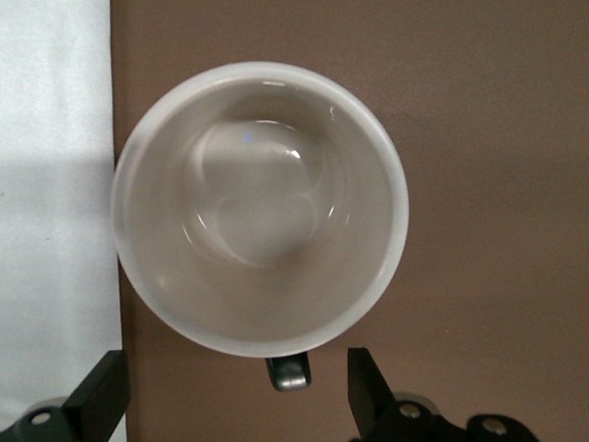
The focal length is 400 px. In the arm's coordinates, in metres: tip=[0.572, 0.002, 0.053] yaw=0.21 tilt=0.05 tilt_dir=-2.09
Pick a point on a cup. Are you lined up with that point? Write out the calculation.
Cup: at (258, 211)
Spot straight below the gripper: (247, 304)
Offset right in the picture ≈ 0.007 m
Offset up in the picture ≈ 0.053 m
Picture right, in the arm's axes = (cos(yaw), sin(yaw)) = (cos(0.21), sin(0.21)) = (0.978, 0.208)
Picture up, in the arm's axes = (-sin(yaw), cos(yaw)) = (-0.208, 0.978)
Move = offset right × picture right + offset up × picture up = 0.007 × (0.978, 0.208) + 0.053 × (-0.208, 0.978) = (-0.004, 0.053) m
Goal = tip + move = (0.572, 0.002) + (-0.004, 0.053) = (0.568, 0.055) m
Distance to move = √((-0.004)² + 0.053²) = 0.053 m
Lined up (within 0.02 m)? 0.053 ≥ 0.02, so no
